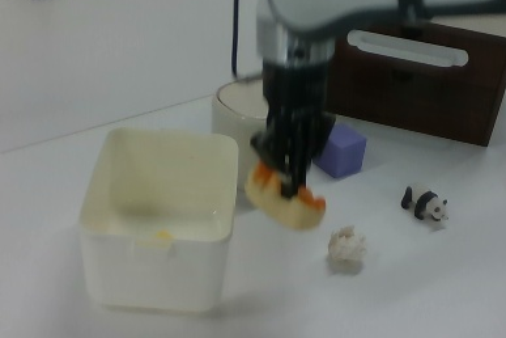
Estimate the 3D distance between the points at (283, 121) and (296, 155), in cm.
4.9
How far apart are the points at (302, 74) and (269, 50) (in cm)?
4.4
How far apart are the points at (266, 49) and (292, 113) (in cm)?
8.2
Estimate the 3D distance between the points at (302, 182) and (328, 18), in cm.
29.7
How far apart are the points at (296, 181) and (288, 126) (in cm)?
7.8
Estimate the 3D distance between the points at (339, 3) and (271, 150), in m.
0.236
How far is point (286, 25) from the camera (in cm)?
72.9
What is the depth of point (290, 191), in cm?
94.6
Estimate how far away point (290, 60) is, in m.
0.851
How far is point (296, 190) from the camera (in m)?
0.948
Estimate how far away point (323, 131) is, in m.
0.959
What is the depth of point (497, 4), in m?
0.636
